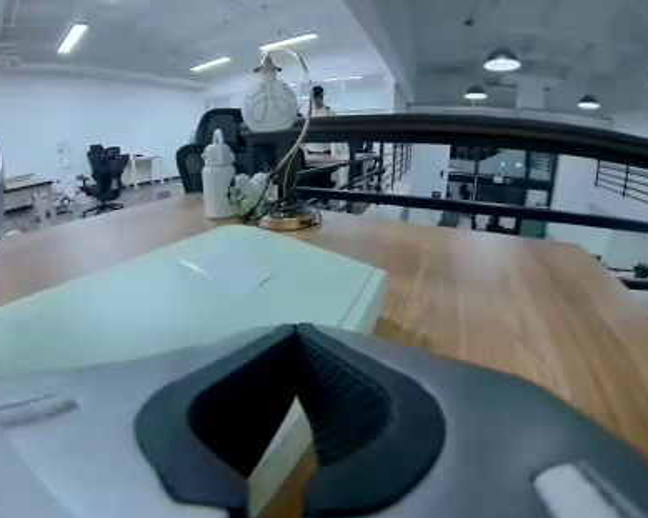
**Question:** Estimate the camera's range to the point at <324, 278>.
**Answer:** ~9.9 inches

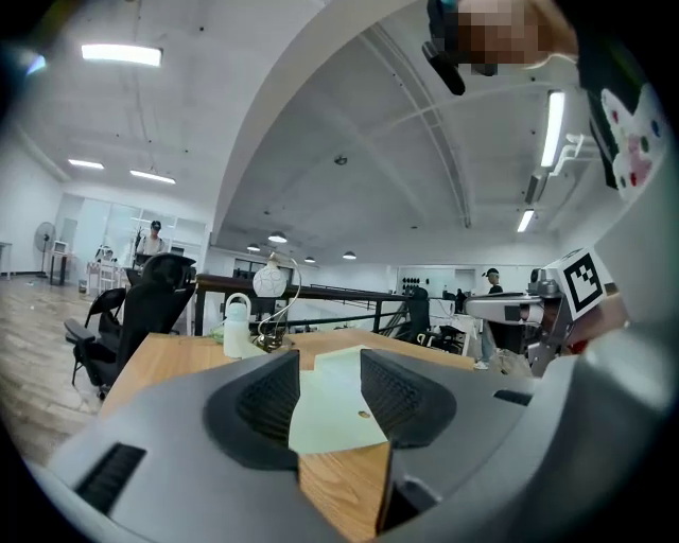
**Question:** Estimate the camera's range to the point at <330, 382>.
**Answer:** ~16.2 inches

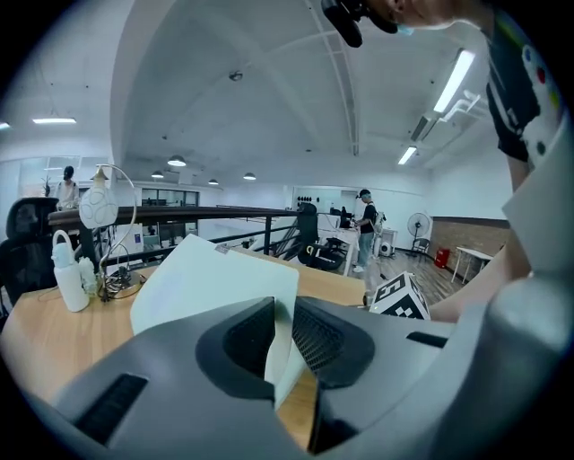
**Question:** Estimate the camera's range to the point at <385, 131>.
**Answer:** ~99.3 inches

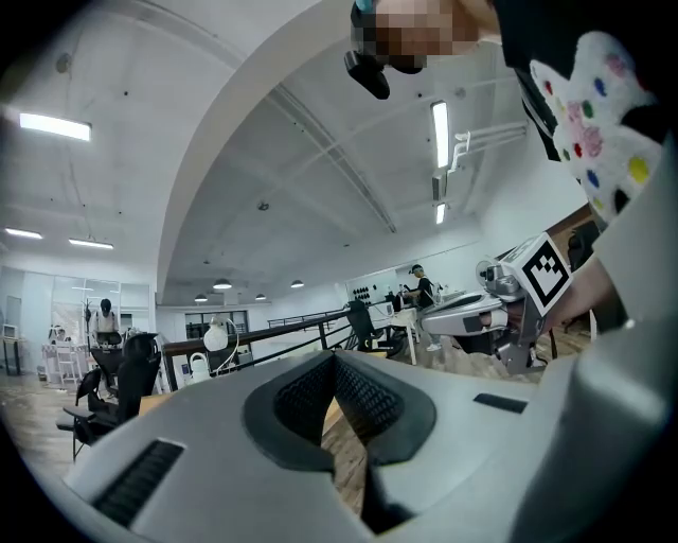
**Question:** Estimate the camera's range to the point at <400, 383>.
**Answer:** ~2.4 inches

